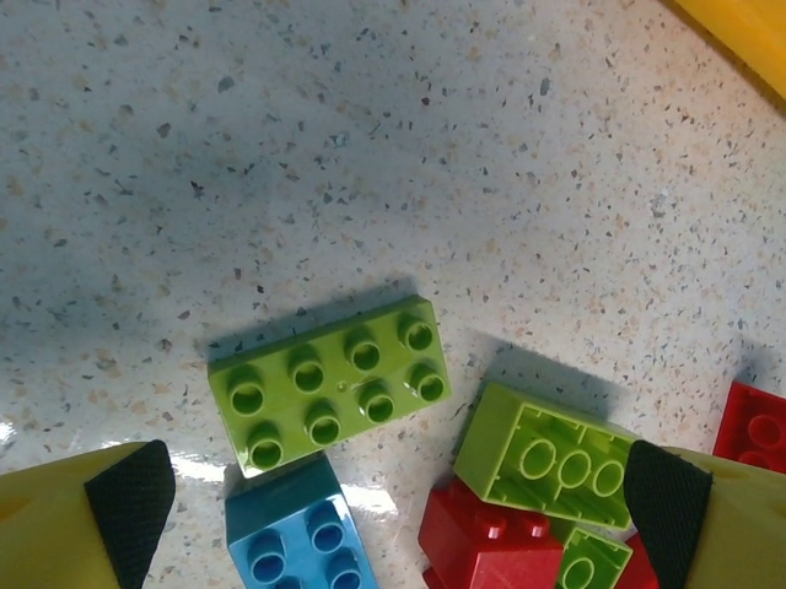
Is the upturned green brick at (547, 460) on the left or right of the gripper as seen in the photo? It's right for the upturned green brick at (547, 460).
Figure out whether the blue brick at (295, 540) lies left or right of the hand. The blue brick at (295, 540)? left.
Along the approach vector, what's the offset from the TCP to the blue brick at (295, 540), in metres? That'd be 0.013 m.
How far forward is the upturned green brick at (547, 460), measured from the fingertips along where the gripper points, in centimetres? Looks like 4.2 cm.
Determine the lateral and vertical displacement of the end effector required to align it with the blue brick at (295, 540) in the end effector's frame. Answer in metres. Move 0.027 m left and 0.041 m down.
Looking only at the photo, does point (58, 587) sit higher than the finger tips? No.
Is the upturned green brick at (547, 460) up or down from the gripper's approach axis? You'd move down.
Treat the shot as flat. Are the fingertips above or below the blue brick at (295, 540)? In the shot, the fingertips are above the blue brick at (295, 540).
